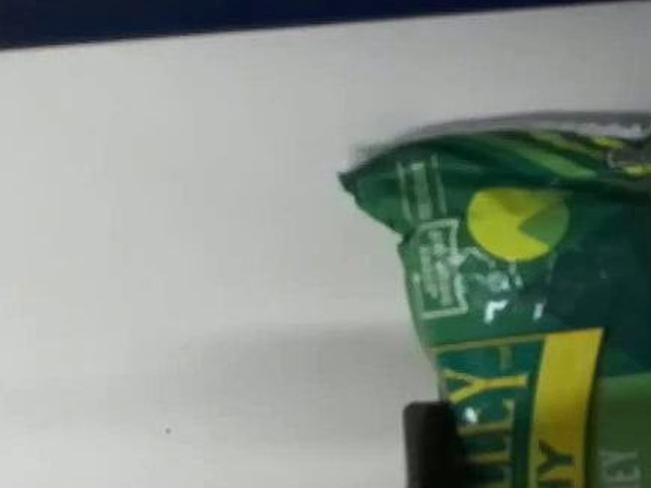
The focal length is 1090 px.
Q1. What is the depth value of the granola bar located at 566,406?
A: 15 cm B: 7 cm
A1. A

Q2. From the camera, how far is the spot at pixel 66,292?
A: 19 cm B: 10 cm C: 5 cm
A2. A

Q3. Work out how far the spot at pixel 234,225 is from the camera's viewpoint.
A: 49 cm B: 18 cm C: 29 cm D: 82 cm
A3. B

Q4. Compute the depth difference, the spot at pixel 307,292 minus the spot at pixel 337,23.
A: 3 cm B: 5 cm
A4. A

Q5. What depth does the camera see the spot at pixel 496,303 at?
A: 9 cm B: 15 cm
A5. B

